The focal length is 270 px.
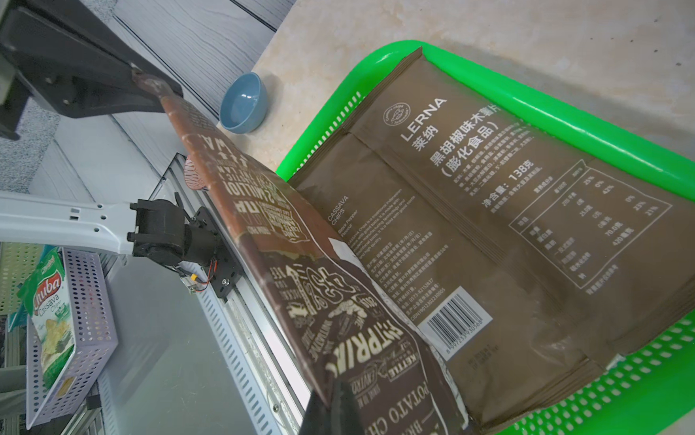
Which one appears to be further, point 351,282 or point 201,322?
point 201,322

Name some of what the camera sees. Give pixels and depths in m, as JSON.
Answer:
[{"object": "olive-brown LERNA bag", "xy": [512, 209], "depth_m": 0.209}, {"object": "basket", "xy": [491, 90], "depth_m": 0.256}]

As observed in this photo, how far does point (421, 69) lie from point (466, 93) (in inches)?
2.07

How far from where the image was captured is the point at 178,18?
20.74 inches

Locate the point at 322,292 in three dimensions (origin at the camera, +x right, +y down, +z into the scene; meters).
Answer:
(-0.012, 0.032, 0.117)

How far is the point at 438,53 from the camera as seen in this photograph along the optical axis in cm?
28.9

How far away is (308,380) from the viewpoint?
76mm

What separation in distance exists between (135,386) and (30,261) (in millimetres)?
474

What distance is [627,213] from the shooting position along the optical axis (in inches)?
7.35

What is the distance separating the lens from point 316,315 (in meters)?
0.100

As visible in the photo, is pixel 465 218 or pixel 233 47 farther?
pixel 233 47

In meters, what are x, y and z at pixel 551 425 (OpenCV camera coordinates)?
(0.142, 0.135, 0.186)

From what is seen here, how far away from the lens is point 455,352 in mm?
209

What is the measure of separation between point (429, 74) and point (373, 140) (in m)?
0.080

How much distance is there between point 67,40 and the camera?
0.458 feet

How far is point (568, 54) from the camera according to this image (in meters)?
0.322

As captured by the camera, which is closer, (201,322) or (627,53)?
(627,53)

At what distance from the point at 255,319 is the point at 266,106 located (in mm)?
378
